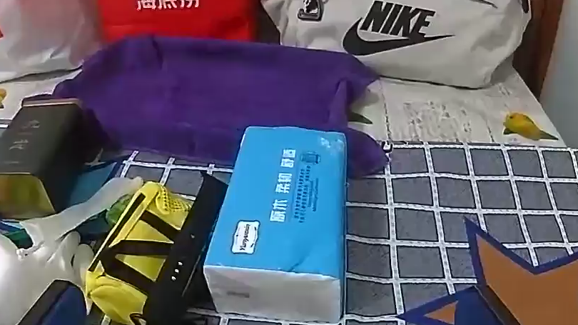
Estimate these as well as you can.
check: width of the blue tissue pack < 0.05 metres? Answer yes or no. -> No
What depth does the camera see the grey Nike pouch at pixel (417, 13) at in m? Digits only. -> 0.519
